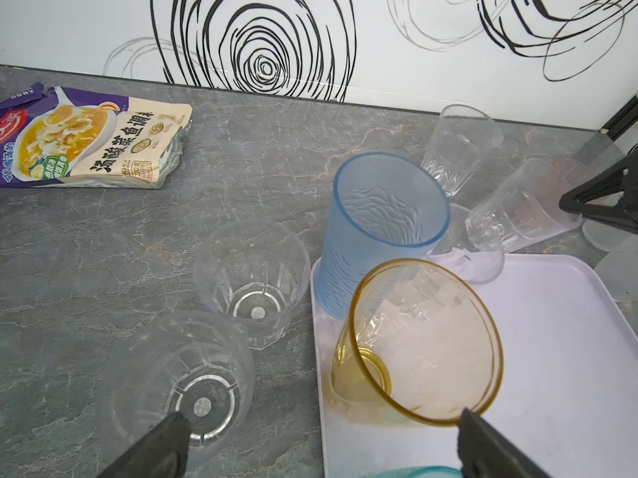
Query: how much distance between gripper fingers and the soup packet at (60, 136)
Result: 428 mm
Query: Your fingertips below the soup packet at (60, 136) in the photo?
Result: yes
